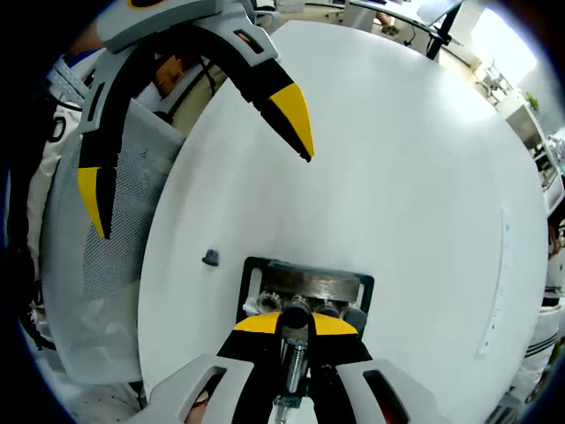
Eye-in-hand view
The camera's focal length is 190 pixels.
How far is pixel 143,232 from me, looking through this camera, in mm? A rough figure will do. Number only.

220

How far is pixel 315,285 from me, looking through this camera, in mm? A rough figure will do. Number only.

145

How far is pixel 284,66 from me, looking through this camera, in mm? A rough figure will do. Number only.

240

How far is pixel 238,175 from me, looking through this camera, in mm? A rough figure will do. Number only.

207

